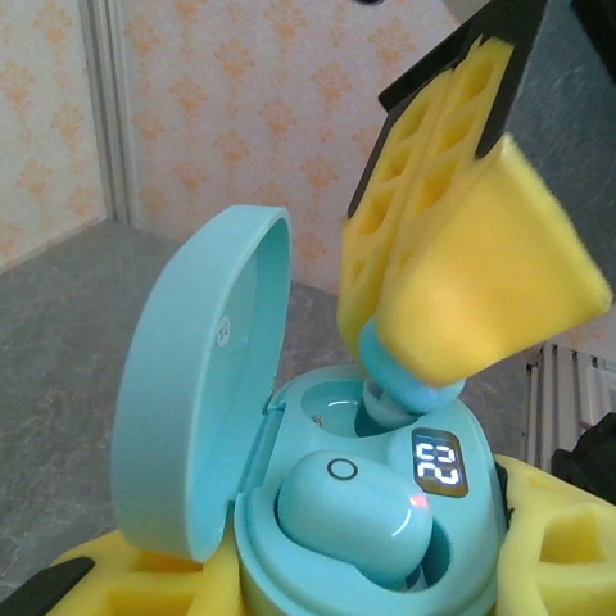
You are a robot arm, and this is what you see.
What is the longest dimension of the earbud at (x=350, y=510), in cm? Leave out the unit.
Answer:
2.0
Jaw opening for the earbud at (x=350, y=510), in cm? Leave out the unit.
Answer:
1.3
